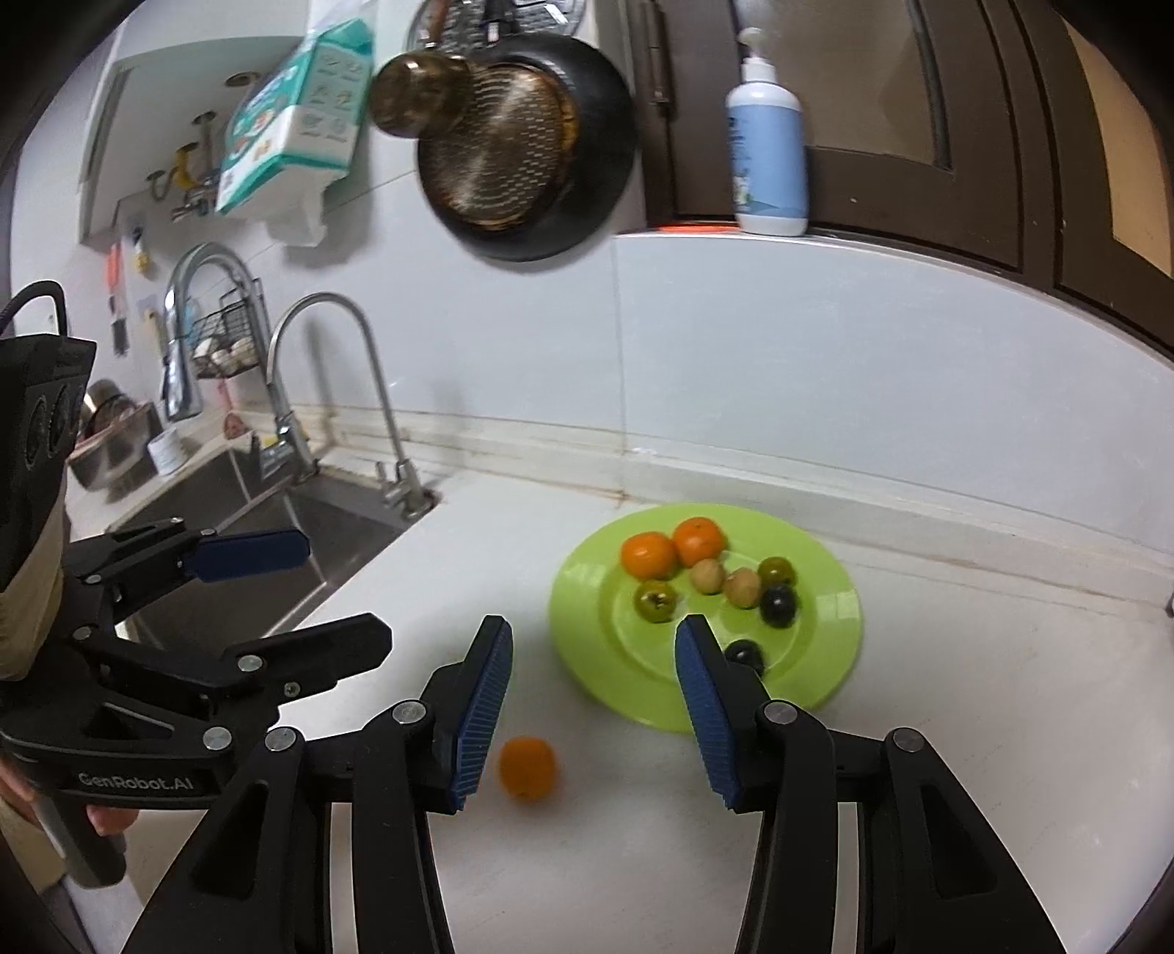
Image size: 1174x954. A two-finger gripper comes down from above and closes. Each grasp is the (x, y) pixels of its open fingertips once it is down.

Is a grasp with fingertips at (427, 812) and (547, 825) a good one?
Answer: No

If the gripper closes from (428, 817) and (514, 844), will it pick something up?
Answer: No

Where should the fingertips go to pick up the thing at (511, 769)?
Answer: [[486, 773], [577, 775]]

